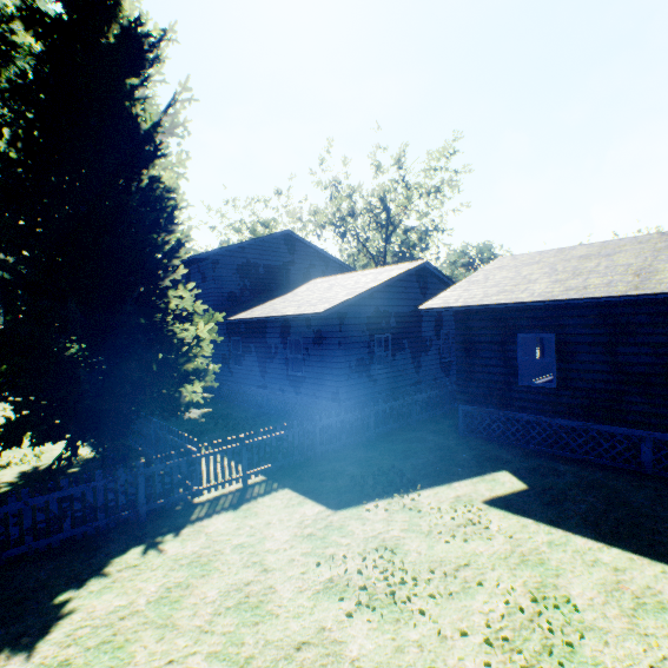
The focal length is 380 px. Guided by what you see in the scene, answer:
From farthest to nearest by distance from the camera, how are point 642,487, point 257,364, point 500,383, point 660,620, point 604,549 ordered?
point 257,364, point 500,383, point 642,487, point 604,549, point 660,620

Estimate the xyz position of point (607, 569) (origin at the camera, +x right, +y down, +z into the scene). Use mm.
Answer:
(4342, 3757, 6107)

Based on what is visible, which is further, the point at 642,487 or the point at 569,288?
the point at 569,288

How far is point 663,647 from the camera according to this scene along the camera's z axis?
15.3 feet

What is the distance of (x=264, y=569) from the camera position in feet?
20.5

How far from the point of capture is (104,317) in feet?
32.1

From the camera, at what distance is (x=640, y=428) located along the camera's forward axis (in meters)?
9.78

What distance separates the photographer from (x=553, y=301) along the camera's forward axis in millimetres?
9936

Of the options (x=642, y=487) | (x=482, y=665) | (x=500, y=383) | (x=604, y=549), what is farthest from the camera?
(x=500, y=383)

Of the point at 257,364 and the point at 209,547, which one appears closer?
the point at 209,547

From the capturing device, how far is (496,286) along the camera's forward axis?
12583 millimetres

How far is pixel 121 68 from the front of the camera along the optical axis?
10014 mm

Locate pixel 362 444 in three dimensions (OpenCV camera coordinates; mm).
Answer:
(922, 3714, 12628)

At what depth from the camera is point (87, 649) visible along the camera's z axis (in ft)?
15.5

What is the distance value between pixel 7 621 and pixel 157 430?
552 cm

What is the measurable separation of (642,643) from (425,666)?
273cm

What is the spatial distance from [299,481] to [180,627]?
4.89 meters

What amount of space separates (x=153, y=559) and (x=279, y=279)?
19.3m

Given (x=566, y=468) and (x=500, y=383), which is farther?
(x=500, y=383)

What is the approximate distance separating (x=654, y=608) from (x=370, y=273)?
14.6 meters

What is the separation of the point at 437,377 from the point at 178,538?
14168 mm

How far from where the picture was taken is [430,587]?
5.77 meters

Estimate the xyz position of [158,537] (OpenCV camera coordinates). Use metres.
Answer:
(-3.47, 4.02, 7.28)
